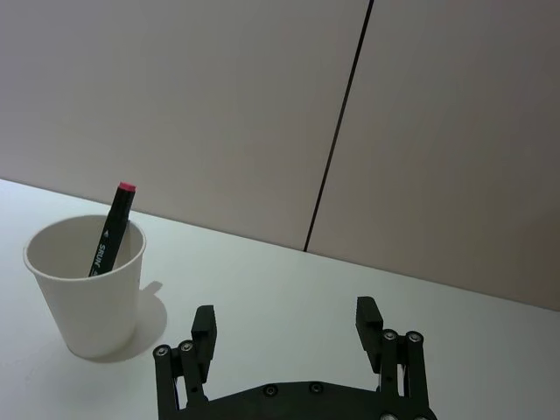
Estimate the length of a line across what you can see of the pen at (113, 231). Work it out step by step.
Actual size ≈ 1.8 cm
Opposite edges: (103, 228), (123, 234)
Size in the image = √((123 − 103)² + (234 − 228)²) = 21 px
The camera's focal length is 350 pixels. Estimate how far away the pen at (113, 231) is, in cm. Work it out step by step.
Depth = focal length × actual size ÷ size in the image = 350 × 1.8 ÷ 21 = 30.0 cm
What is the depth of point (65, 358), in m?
0.319
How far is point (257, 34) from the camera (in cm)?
37.5
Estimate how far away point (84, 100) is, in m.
0.450
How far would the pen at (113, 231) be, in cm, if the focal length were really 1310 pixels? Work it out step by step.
Depth = focal length × actual size ÷ size in the image = 1310 × 1.8 ÷ 21 = 112.3 cm
